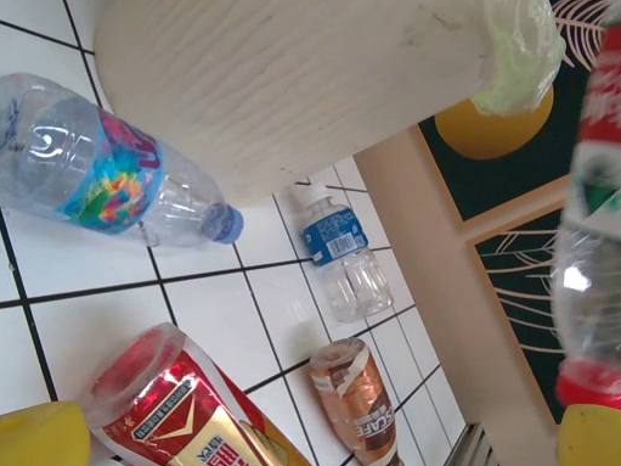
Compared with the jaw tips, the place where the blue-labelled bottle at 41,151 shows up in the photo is higher.
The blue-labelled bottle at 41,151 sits 226mm from the gripper's fingertips.
